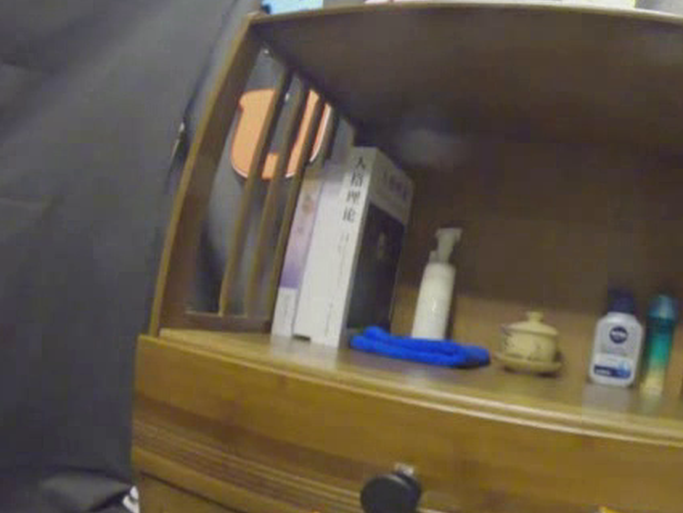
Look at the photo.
the spot at pixel 376,398 camera depth - 35.8 cm
est. distance the spot at pixel 376,398 to the spot at pixel 126,505 - 141.1 cm
the spot at pixel 130,82 z-depth - 124.3 cm
the spot at pixel 126,505 vs the spot at pixel 445,248 farther - The spot at pixel 126,505
farther item, the spot at pixel 169,332 vs the spot at pixel 429,193 - The spot at pixel 429,193
lens-to-spot at pixel 135,221 distance - 132.0 cm
